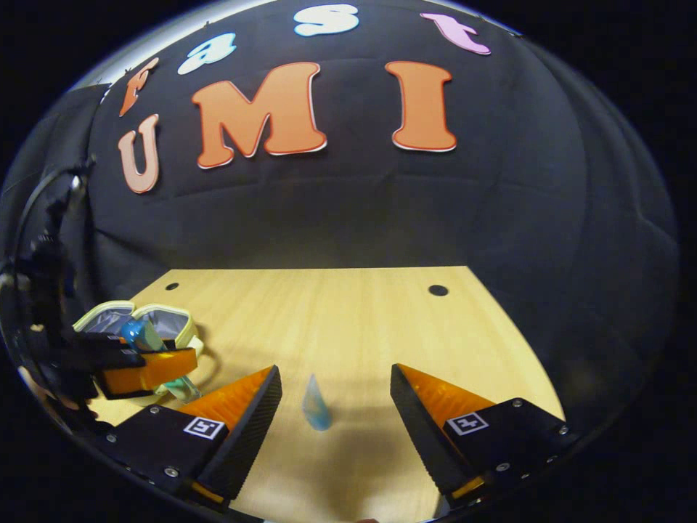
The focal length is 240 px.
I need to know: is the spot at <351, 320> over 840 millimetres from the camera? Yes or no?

No

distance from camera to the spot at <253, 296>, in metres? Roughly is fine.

I'd say 0.59 metres.

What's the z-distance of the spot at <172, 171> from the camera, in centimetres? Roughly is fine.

Somewhere near 52 centimetres.

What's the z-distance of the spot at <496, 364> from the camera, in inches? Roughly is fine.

It's about 13 inches away.

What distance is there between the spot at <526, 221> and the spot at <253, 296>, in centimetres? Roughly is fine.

Approximately 88 centimetres.

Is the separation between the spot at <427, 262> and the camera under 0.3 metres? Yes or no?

No

